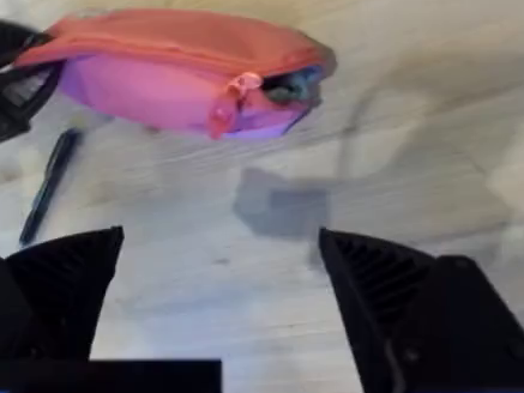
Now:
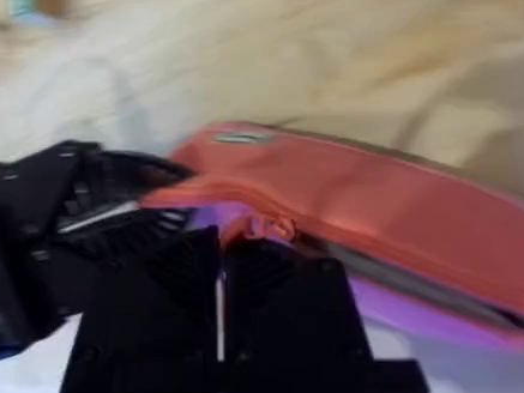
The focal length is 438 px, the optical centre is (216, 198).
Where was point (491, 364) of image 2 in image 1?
[288, 188]
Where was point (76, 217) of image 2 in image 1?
out of view
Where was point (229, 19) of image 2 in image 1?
out of view
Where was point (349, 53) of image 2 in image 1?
out of view
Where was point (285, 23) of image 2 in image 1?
out of view
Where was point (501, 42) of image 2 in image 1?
out of view
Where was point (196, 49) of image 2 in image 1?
out of view
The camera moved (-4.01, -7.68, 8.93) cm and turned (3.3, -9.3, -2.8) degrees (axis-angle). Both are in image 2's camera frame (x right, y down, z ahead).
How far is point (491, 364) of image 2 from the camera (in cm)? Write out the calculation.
Same point in image 1: (288, 188)
Lens distortion: small
With the camera's turn undone = (288, 188) rotated by (-3.3, 9.3, 2.8) degrees = (364, 219)
Disparity in y = 219 − 364 = -145 px
Pixels from centre = 219 − 198 = 21 px
Depth = (focal length × move down − pixels from centre × move ahead) / disparity = (438 × (-7.68) − 21 × 8.93) / (-145) = (-3363.84 − 187.53) / (-145) = -3551.37 / (-145) = 24.5 cm
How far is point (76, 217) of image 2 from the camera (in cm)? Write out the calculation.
Same point in image 1: out of view, so can't triangulate
Depth by eye ≈ 22.6 cm
